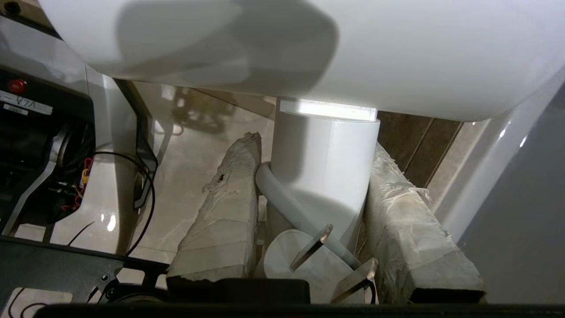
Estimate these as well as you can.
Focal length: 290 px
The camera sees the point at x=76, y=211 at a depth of 621 mm.
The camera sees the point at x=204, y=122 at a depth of 926 mm.
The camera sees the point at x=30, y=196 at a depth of 603 mm.
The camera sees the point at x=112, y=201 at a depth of 658 mm.
